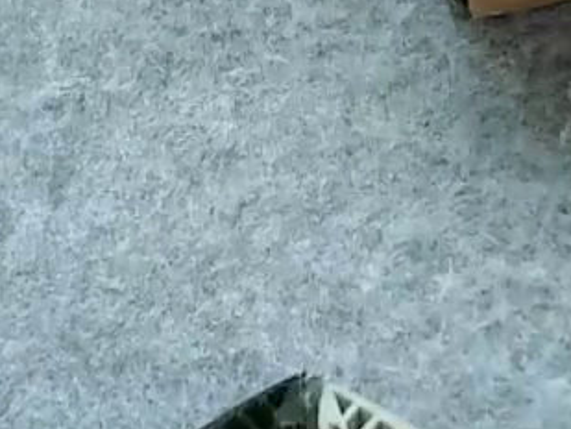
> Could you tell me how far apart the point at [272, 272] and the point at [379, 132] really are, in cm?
3.0
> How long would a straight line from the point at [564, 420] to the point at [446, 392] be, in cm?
1.8
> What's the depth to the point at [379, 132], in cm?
14.4
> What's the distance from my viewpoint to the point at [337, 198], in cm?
14.2
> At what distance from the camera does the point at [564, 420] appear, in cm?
12.4
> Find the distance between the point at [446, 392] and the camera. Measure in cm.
12.9
